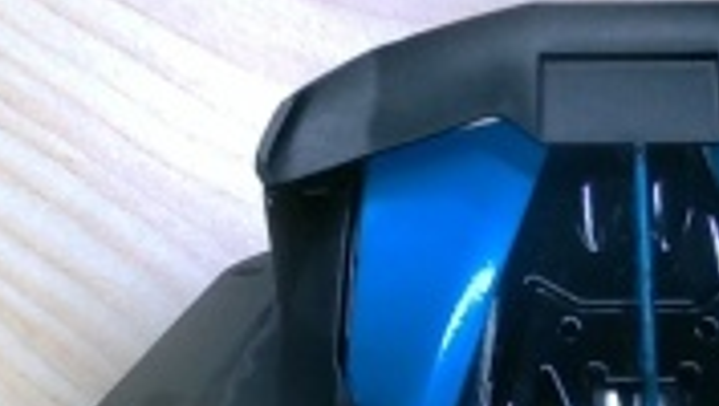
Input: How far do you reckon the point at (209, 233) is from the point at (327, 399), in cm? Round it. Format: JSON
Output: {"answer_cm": 6}
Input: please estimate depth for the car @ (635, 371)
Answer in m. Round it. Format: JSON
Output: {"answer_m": 0.07}
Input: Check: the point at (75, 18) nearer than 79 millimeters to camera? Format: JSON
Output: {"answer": false}
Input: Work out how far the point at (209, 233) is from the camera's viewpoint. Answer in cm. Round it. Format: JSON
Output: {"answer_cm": 14}
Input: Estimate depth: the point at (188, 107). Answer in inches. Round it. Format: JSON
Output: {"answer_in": 6}
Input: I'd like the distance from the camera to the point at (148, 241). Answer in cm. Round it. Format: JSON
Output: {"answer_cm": 14}
